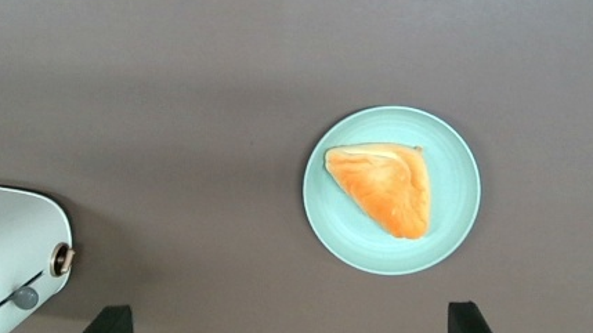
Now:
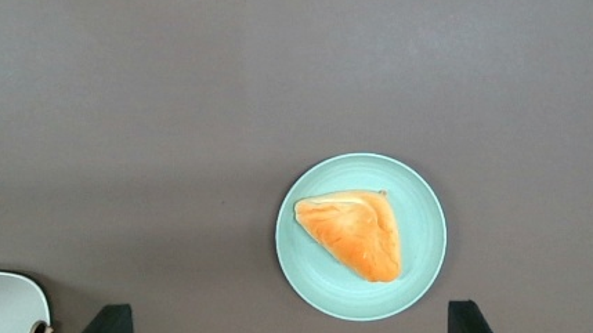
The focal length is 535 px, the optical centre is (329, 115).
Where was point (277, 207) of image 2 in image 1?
[307, 154]
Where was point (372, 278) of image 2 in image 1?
[398, 234]
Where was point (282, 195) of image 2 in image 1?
[314, 142]
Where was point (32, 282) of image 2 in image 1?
[53, 203]
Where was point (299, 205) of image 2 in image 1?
[330, 153]
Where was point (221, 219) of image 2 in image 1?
[248, 159]
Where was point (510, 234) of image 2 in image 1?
[545, 203]
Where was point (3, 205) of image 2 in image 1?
[27, 123]
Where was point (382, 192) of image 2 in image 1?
[417, 148]
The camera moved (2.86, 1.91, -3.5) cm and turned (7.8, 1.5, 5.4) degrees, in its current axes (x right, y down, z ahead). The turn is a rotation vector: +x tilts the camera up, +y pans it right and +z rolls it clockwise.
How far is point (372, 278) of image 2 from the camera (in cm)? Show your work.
In image 1: (398, 234)
Lens distortion: small
Without the rotation = (398, 234) rotated by (-7.8, -1.5, -5.4) degrees = (401, 306)
Disparity in x = 401 - 372 = 29 px
Pixels from centre = 401 - 329 = 72 px
Depth = (focal length × move right - pixels from centre × move ahead) / disparity = (535 × 2.86 - 72 × (-3.5)) / 29 = (1530.1 - (-252)) / 29 = 1782.1 / 29 = 61.5 cm
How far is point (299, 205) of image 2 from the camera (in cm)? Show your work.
In image 1: (330, 153)
Lens distortion: small
Without the rotation = (330, 153) rotated by (-7.8, -1.5, -5.4) degrees = (323, 228)
Disparity in x = 323 - 299 = 24 px
Pixels from centre = 323 - 329 = -6 px
Depth = (focal length × move right - pixels from centre × move ahead) / disparity = (535 × 2.86 - (-6) × (-3.5)) / 24 = (1530.1 - 21) / 24 = 1509.1 / 24 = 62.9 cm
